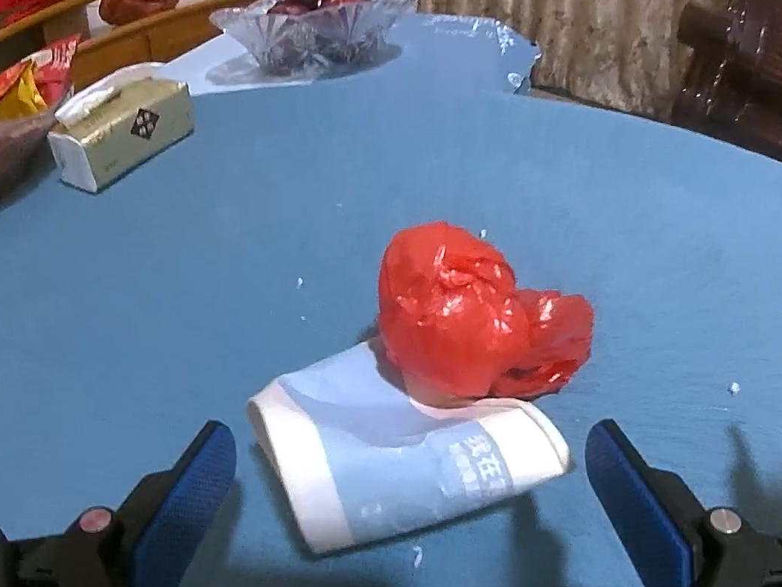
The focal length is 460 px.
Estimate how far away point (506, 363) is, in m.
0.141
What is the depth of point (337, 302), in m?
0.211
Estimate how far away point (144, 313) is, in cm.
20.7
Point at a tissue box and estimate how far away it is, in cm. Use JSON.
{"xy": [116, 124], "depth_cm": 29.2}
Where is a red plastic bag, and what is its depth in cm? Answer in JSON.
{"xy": [459, 328], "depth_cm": 13.5}
